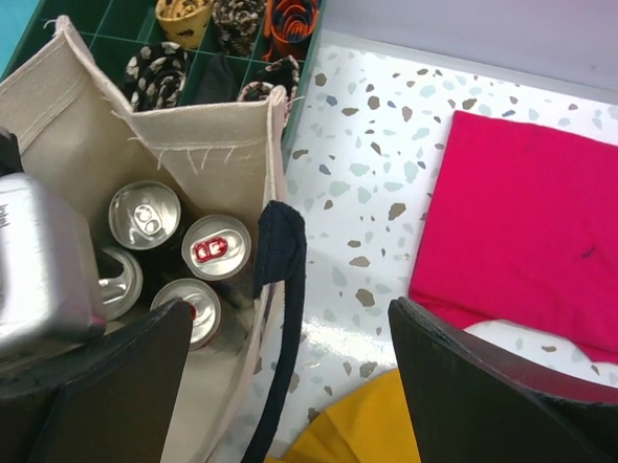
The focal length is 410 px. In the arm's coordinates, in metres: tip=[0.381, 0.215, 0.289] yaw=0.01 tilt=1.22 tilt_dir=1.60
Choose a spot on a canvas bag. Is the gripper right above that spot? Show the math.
Canvas bag: at (86, 146)
Going straight down, the gripper lands at: (306, 369)
Offset right in the image ≈ -0.128 m
Offset up in the image ≈ 0.114 m
Image right, in the arm's axes = (cos(yaw), sin(yaw)) = (cos(0.01), sin(0.01)) = (1.000, 0.010)
Image up, in the arm's axes = (-sin(yaw), cos(yaw)) = (-0.010, 1.000)
Move = offset right · image right + offset up · image up = -0.128 · (1.000, 0.010) + 0.114 · (-0.010, 1.000) = (-0.129, 0.113) m
Goal = tip + move = (0.381, 0.215) + (-0.129, 0.113) = (0.252, 0.328) m
Length of the move = √((-0.129)² + 0.113²) = 0.171 m
Lined up (within 0.02 m)? 0.171 ≥ 0.02, so no
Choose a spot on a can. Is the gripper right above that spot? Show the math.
Can: at (218, 332)
Going straight down, the gripper lands at: (306, 369)
Offset right in the image ≈ -0.060 m
Offset up in the image ≈ 0.016 m
Image right, in the arm's axes = (cos(yaw), sin(yaw)) = (cos(0.01), sin(0.01)) = (1.000, 0.010)
Image up, in the arm's axes = (-sin(yaw), cos(yaw)) = (-0.010, 1.000)
Move = offset right · image right + offset up · image up = -0.060 · (1.000, 0.010) + 0.016 · (-0.010, 1.000) = (-0.060, 0.015) m
Goal = tip + move = (0.381, 0.215) + (-0.060, 0.015) = (0.321, 0.230) m
Length of the move = √((-0.060)² + 0.015²) = 0.062 m
Lined up (within 0.02 m)? 0.062 ≥ 0.02, so no
